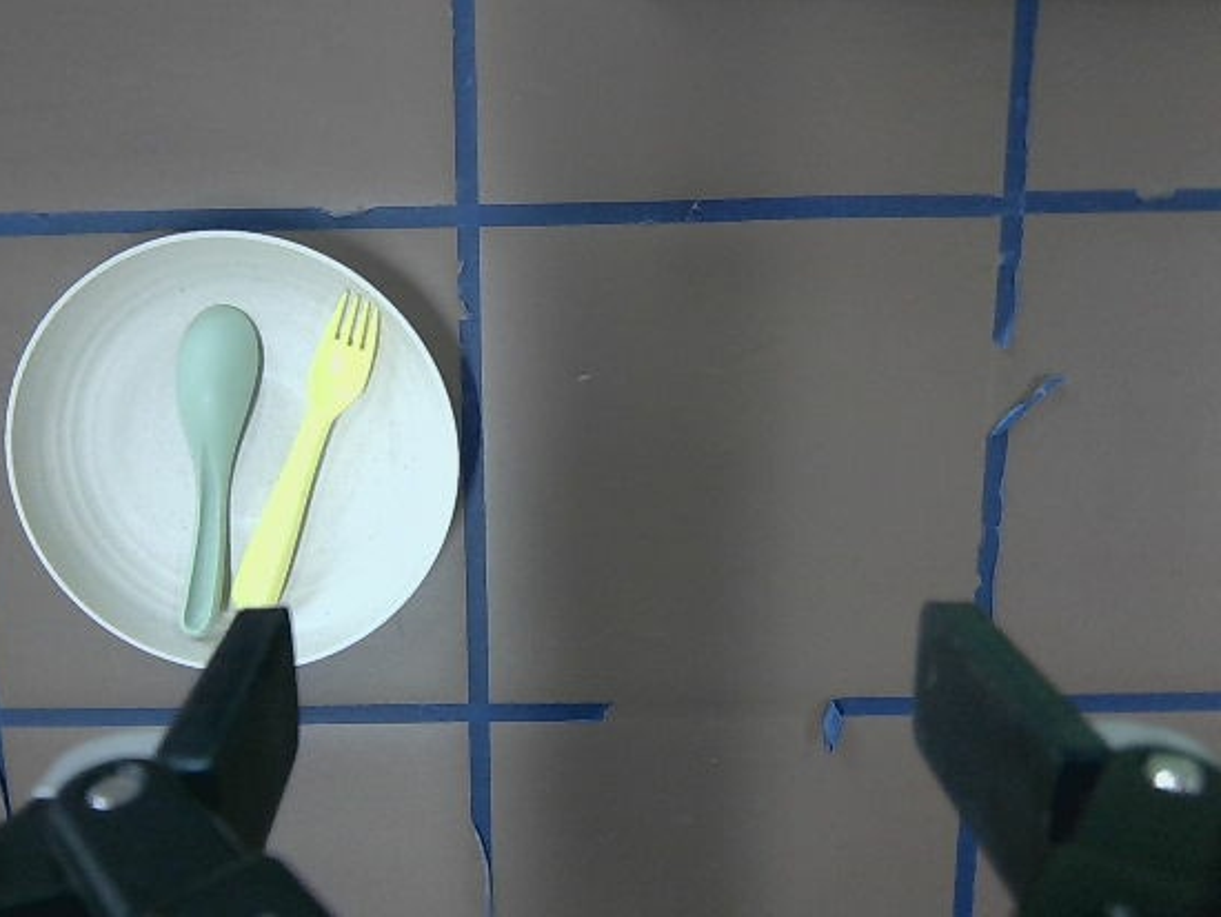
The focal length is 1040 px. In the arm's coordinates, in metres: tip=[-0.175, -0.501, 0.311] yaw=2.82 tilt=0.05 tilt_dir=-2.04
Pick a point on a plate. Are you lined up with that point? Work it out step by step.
Plate: at (98, 456)
Where the gripper would land: (565, 357)
Offset right in the image ≈ -0.213 m
Offset up in the image ≈ -0.043 m
Image right, in the arm's axes = (cos(yaw), sin(yaw)) = (cos(2.82), sin(2.82)) = (-0.949, 0.316)
Image up, in the arm's axes = (-sin(yaw), cos(yaw)) = (-0.316, -0.949)
Move = offset right · image right + offset up · image up = -0.213 · (-0.949, 0.316) + (-0.043) · (-0.316, -0.949) = (0.216, -0.027) m
Target = tip + move = (-0.175, -0.501) + (0.216, -0.027) = (0.041, -0.528) m
Length of the move = √(0.216² + (-0.027)²) = 0.218 m
Lined up (within 0.02 m)? 0.218 ≥ 0.02, so no
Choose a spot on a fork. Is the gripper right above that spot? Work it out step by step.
Fork: at (345, 351)
Where the gripper would land: (565, 357)
Offset right in the image ≈ -0.097 m
Offset up in the image ≈ 0.004 m
Image right, in the arm's axes = (cos(yaw), sin(yaw)) = (cos(2.82), sin(2.82)) = (-0.949, 0.316)
Image up, in the arm's axes = (-sin(yaw), cos(yaw)) = (-0.316, -0.949)
Move = offset right · image right + offset up · image up = -0.097 · (-0.949, 0.316) + 0.004 · (-0.316, -0.949) = (0.091, -0.034) m
Target = tip + move = (-0.175, -0.501) + (0.091, -0.034) = (-0.084, -0.535) m
Length of the move = √(0.091² + (-0.034)²) = 0.097 m
Lined up (within 0.02 m)? 0.097 ≥ 0.02, so no
